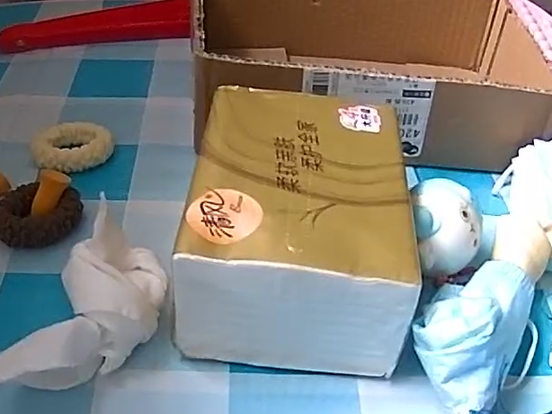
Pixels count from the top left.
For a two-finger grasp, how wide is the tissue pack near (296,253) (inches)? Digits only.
3.6
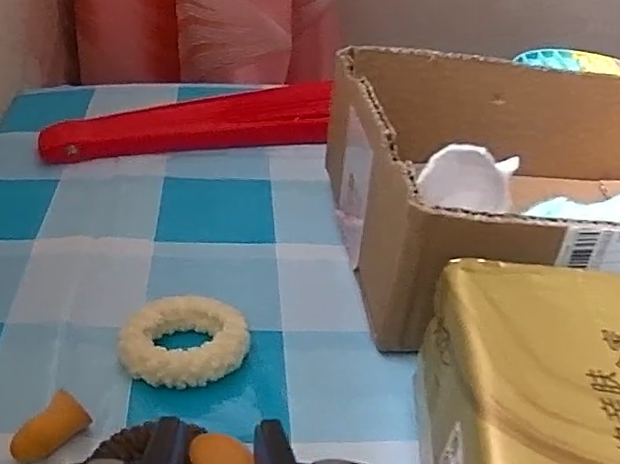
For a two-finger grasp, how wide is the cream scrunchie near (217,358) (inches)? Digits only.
1.8
